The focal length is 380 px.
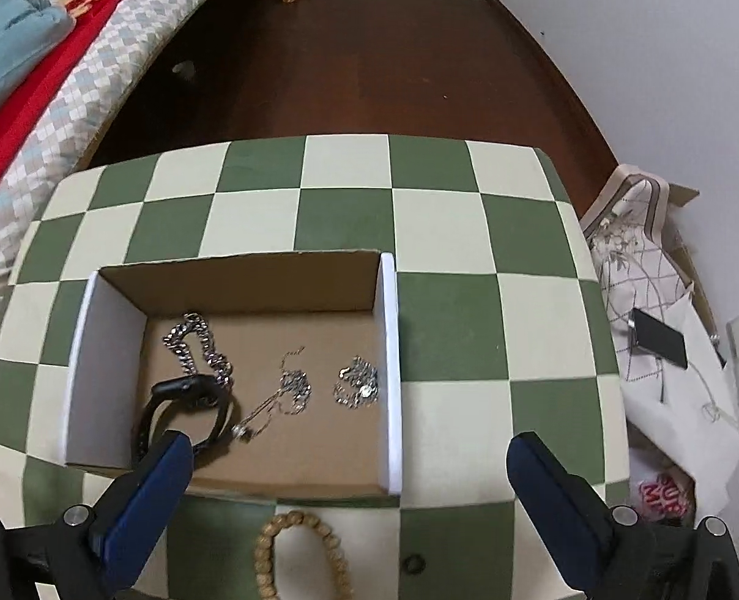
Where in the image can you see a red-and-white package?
[661, 494]

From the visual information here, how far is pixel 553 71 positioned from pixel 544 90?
0.10m

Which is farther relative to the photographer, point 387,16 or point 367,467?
point 387,16

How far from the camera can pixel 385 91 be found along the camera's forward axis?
1.05 meters

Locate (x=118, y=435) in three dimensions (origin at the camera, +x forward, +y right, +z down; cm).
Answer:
(19.2, -16.1, 8.5)

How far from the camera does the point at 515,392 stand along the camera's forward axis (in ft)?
0.77

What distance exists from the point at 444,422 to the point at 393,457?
3.34 inches

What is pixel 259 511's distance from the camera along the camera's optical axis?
0.20 meters

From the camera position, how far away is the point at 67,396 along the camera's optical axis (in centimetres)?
15.1

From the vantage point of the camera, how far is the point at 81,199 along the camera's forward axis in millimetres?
300

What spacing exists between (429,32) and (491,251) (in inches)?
58.47

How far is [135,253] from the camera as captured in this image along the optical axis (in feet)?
0.89

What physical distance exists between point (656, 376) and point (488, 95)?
3.278 ft

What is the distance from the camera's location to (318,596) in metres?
0.17

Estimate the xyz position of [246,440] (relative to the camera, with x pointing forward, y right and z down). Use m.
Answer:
(0.214, -0.076, 0.087)

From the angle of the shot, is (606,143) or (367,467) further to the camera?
(606,143)

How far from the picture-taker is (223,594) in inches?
6.66

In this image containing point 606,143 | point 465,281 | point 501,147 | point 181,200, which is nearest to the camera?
point 465,281
